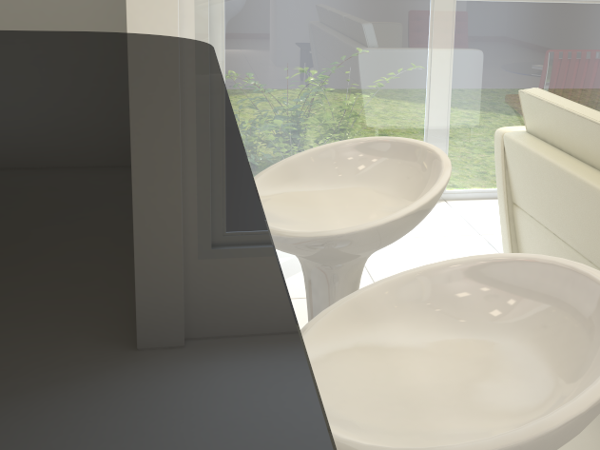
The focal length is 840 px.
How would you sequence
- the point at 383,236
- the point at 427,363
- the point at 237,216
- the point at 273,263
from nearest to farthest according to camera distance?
the point at 273,263, the point at 237,216, the point at 427,363, the point at 383,236

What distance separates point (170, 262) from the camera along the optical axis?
1.85 ft

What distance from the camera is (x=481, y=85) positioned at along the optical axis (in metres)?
4.81

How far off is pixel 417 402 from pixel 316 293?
74 centimetres

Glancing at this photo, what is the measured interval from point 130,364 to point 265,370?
0.22 ft

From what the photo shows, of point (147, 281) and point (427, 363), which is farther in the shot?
point (427, 363)

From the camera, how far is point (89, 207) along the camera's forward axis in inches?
26.7

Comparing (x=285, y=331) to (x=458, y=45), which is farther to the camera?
(x=458, y=45)

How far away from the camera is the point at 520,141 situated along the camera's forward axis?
3144 mm

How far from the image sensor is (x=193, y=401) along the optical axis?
0.40 m

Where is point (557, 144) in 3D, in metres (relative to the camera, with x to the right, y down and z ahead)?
(0.94, -0.29, 3.01)

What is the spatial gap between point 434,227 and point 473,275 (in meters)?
3.30

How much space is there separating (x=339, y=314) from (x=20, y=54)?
2.69ft

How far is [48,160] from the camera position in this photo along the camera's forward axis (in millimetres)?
822

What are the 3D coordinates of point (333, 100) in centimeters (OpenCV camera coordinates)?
(19, -70, 472)

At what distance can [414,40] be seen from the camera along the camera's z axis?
4.67 metres

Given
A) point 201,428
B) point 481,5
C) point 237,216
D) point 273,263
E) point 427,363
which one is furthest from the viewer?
point 481,5

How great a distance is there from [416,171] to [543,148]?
1.37 meters

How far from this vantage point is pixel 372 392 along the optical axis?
105cm

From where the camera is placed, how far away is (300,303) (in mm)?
3545

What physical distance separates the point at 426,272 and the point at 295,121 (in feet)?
11.7

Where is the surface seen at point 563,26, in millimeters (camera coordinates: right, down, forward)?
(1544, -1162, 4760)

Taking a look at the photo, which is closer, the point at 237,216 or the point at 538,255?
the point at 237,216
